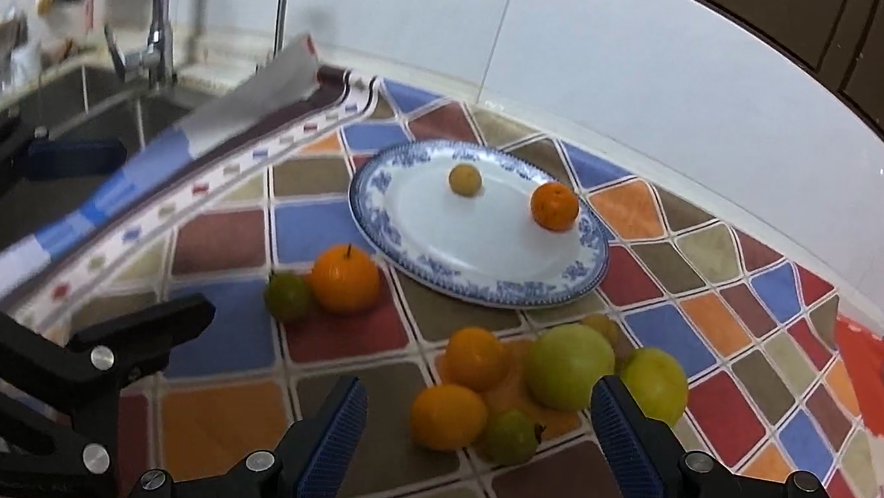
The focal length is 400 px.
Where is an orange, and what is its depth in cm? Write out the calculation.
Position in the image: (449, 415)
Opposite edges: (410, 417), (487, 417)
Size in pixels = 487 − 410 = 77 px
Real size ≈ 3.5 cm
Distance from the camera = focal length × real size ÷ size in pixels = 400 × 3.5 ÷ 77 = 18.2 cm
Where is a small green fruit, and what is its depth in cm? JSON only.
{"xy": [511, 436], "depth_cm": 17.5}
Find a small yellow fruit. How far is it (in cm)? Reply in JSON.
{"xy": [464, 179], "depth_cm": 34.1}
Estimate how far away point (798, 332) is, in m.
0.36
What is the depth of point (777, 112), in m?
0.33
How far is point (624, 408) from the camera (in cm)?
9.4
